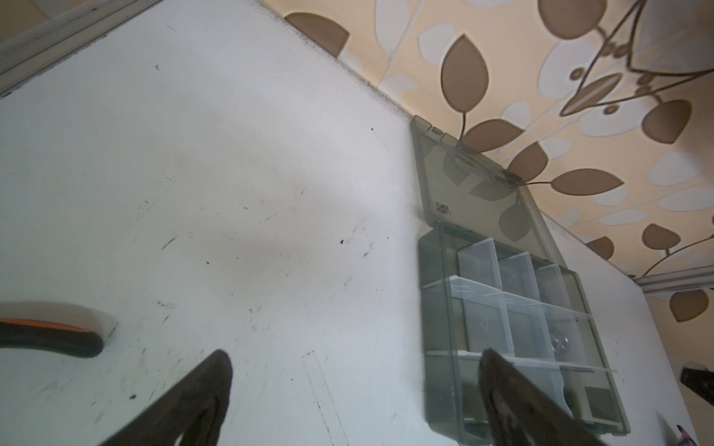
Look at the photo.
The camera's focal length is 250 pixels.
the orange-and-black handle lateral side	left
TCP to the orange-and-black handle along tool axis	0.036 meters
